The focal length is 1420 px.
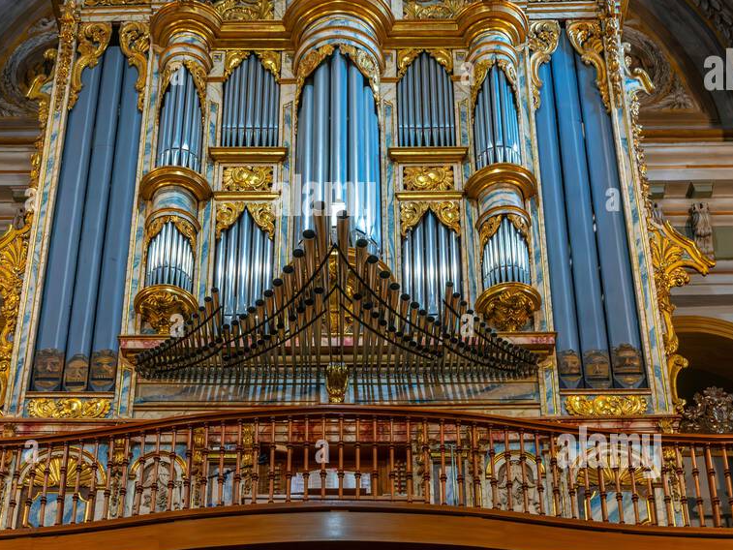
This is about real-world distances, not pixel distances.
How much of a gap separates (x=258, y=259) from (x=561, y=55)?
133 inches

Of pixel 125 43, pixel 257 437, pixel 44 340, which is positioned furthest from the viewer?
pixel 125 43

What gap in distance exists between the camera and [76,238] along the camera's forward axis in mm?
10778

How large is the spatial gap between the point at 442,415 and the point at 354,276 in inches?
65.6

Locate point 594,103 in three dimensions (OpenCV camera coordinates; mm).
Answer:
(1886, -1426, 11771)

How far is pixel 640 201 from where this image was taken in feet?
36.3

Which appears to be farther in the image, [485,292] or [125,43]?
[125,43]

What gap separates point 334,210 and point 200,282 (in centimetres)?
114

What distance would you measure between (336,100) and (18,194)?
12.5 ft

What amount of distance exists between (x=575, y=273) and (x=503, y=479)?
2026mm

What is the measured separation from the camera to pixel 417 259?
10712mm

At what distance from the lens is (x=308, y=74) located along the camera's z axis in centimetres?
1169

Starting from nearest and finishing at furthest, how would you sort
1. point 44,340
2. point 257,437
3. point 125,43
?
point 257,437
point 44,340
point 125,43

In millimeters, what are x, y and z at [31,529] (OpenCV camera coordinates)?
(-1933, 1467, 8140)

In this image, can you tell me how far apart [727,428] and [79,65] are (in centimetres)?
668

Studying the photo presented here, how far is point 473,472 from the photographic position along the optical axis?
8392mm

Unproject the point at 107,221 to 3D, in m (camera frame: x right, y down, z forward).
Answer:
(-2.00, -0.42, 10.89)

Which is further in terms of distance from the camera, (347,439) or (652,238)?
(652,238)

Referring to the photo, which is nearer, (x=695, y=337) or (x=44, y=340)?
(x=44, y=340)

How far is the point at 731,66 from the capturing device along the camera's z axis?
14.9 m

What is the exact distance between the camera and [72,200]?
10980mm

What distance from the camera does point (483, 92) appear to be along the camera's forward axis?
1160 cm

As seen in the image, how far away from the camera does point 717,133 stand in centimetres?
1449
